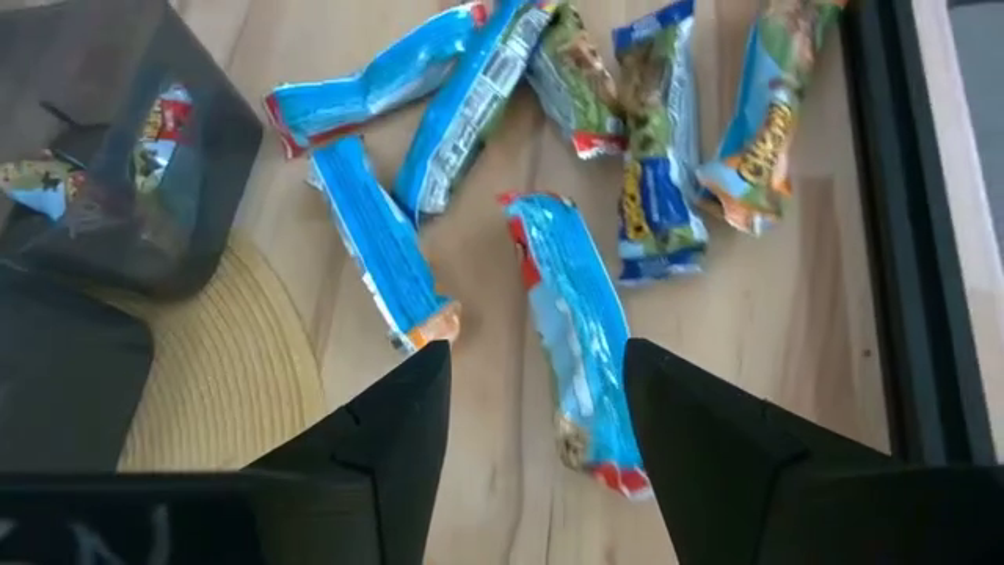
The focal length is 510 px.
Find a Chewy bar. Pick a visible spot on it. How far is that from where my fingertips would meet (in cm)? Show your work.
Where the fingertips would meet: pixel (548, 366), depth ≈ 10.9 cm
Chewy bar: pixel (419, 313), depth ≈ 21.2 cm
Ahead = object depth − fingertip depth = 21.2 − 10.9 = 10.3 cm
Right of the fingertips ≈ -4.3 cm
Down from the fingertips ≈ -0.4 cm
Straight-line distance = √(ahead² + right² + down²) = √(10.3² + (-4.3)² + (-0.4)²) = 11.2 cm
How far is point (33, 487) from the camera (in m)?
0.03
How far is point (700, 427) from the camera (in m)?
0.07
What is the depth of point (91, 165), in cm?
20.2
